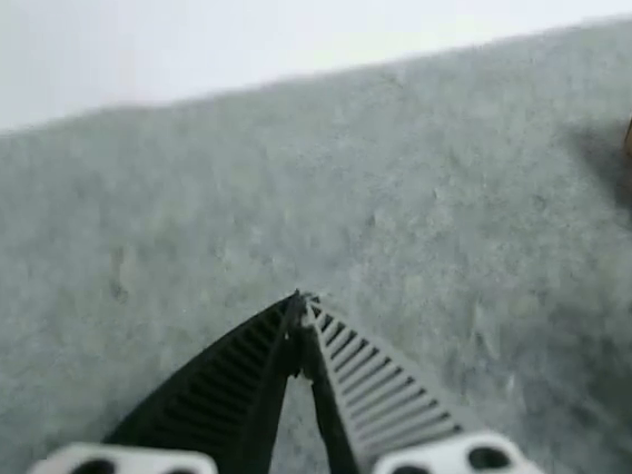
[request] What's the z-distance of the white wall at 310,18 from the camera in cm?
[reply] 40
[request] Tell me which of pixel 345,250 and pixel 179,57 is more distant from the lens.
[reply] pixel 179,57
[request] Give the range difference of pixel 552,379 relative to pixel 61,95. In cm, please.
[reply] -21
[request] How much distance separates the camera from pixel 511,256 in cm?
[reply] 25
